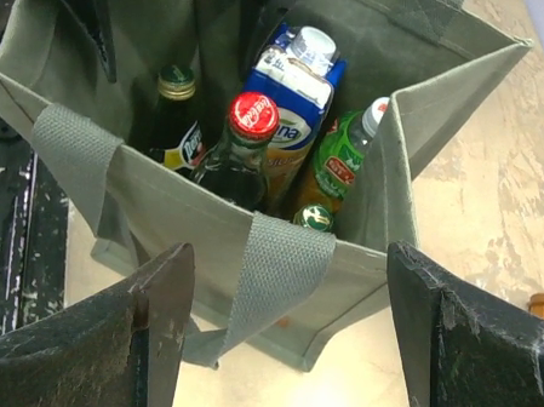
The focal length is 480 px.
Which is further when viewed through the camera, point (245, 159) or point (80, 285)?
point (80, 285)

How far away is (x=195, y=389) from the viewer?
0.457 meters

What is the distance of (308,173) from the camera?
0.448 meters

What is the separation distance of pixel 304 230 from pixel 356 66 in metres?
0.189

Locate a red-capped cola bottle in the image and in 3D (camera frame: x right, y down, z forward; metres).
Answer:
(252, 115), at (-0.010, -0.046, 0.251)

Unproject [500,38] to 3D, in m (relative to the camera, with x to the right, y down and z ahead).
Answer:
(0.144, -0.104, 0.290)

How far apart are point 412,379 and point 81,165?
0.182 metres

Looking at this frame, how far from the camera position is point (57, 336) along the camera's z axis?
0.080 m

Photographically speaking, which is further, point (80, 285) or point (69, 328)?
point (80, 285)

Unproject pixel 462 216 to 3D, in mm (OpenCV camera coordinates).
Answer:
(243, 16, 596)

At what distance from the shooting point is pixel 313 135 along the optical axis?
0.356 meters

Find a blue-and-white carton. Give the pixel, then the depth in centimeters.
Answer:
(292, 73), 32.8 centimeters

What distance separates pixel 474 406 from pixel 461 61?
286 mm

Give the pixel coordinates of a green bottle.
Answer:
(349,152)

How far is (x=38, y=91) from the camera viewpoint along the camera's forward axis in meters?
0.272

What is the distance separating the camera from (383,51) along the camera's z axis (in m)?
0.337

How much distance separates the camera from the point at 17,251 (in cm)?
47.4

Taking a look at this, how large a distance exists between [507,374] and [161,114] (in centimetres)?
35.8

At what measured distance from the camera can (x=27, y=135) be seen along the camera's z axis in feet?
0.844

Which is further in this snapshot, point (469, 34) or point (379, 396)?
point (379, 396)
